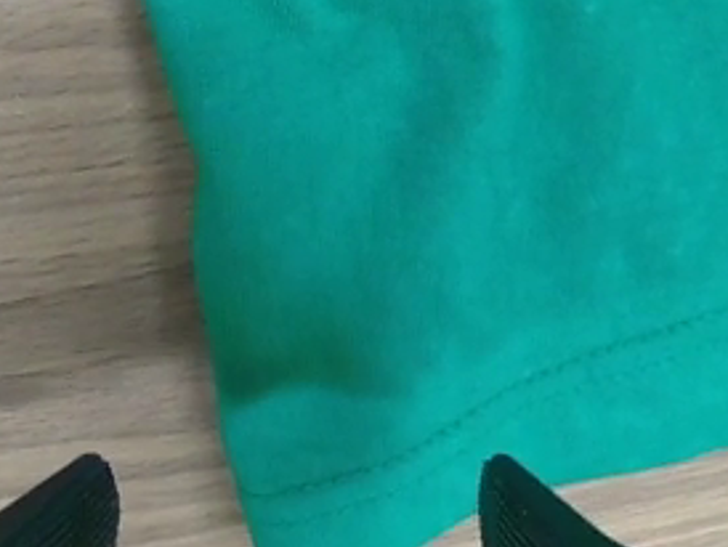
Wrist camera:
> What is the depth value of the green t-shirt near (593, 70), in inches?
6 inches.
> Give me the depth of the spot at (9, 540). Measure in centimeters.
10 centimeters.
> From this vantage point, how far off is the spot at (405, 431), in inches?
7 inches.
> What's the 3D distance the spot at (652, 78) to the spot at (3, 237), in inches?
4 inches.
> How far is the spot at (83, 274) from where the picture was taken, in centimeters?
15 centimeters.
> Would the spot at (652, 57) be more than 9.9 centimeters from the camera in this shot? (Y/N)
Y.
